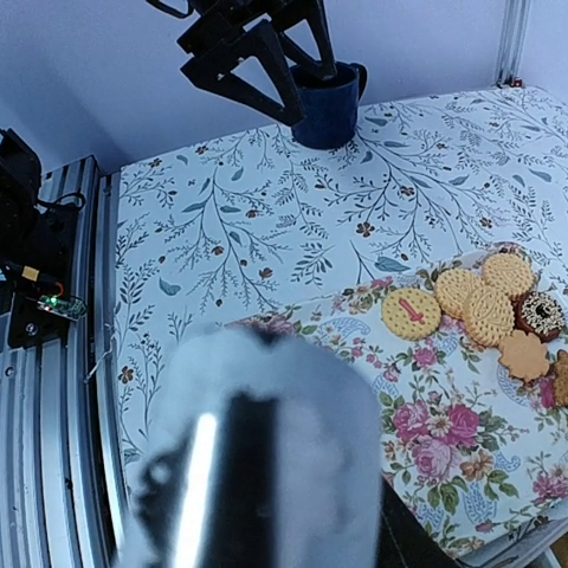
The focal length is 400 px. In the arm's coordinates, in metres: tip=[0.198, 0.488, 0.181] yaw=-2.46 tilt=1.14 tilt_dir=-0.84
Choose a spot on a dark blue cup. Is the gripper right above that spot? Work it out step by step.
Dark blue cup: at (329, 101)
Where the gripper would land: (319, 532)
Offset right in the image ≈ 0.043 m
Offset up in the image ≈ 0.394 m
Image right, in the arm's axes = (cos(yaw), sin(yaw)) = (cos(-2.46), sin(-2.46)) = (-0.777, -0.630)
Image up, in the arm's axes = (-sin(yaw), cos(yaw)) = (0.630, -0.777)
Move = offset right × image right + offset up × image up = 0.043 × (-0.777, -0.630) + 0.394 × (0.630, -0.777) = (0.215, -0.333) m
Goal = tip + move = (0.198, 0.488) + (0.215, -0.333) = (0.413, 0.155) m
Length of the move = √(0.215² + (-0.333)²) = 0.396 m
Lined up (within 0.02 m)? 0.396 ≥ 0.02, so no
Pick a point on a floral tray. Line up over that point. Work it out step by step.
Floral tray: at (482, 454)
Where the gripper would land: (319, 532)
Offset right in the image ≈ 0.115 m
Offset up in the image ≈ 0.038 m
Image right, in the arm's axes = (cos(yaw), sin(yaw)) = (cos(-2.46), sin(-2.46)) = (-0.777, -0.630)
Image up, in the arm's axes = (-sin(yaw), cos(yaw)) = (0.630, -0.777)
Move = offset right × image right + offset up × image up = 0.115 × (-0.777, -0.630) + 0.038 × (0.630, -0.777) = (-0.065, -0.102) m
Goal = tip + move = (0.198, 0.488) + (-0.065, -0.102) = (0.133, 0.386) m
Length of the move = √((-0.065)² + (-0.102)²) = 0.121 m
Lined up already (within 0.02 m)? 0.121 ≥ 0.02, so no
